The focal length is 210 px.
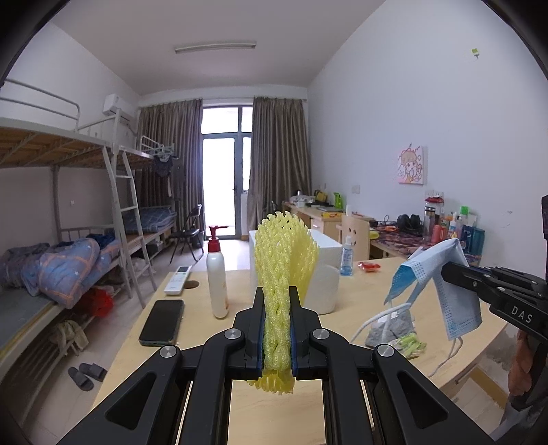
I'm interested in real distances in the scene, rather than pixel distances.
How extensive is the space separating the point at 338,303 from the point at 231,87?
13.876 ft

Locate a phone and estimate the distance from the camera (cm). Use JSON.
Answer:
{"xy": [162, 322], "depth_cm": 37.3}

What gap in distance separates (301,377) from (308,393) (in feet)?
0.833

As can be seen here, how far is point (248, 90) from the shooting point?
3304 millimetres

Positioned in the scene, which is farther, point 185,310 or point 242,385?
point 185,310

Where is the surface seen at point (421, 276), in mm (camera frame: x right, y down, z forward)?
(99, 26, 117)

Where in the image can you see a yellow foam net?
[283, 260]

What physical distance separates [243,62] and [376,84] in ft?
7.399

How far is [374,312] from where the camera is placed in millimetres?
439

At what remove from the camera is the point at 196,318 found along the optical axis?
0.423 m

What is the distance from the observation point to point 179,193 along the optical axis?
3414mm

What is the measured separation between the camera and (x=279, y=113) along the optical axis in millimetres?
3472

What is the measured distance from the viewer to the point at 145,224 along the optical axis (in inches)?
107.02

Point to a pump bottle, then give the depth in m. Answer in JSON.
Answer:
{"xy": [216, 274], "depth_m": 0.407}

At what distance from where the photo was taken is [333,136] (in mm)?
2696

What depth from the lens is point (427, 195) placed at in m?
1.229

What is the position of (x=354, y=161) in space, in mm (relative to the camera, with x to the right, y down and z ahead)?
(927, -911, 2249)

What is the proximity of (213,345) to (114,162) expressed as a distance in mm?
2094

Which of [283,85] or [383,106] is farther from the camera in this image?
[283,85]
